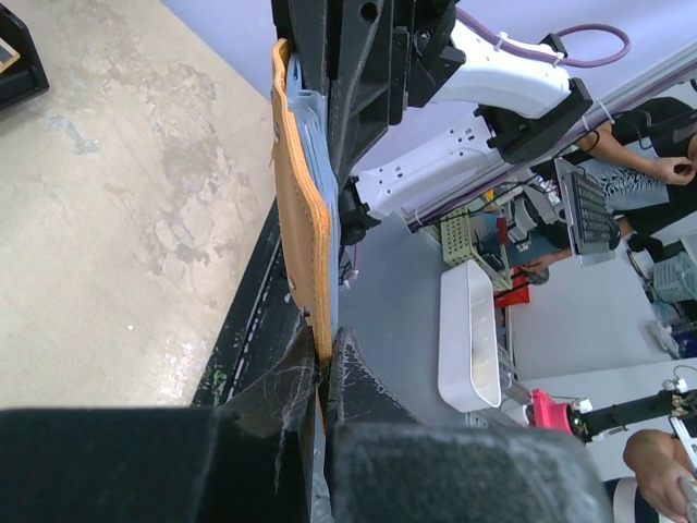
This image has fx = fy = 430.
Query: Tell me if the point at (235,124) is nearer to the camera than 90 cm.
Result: Yes.
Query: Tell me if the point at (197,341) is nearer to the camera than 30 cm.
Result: No.
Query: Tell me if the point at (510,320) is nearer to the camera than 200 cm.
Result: No.
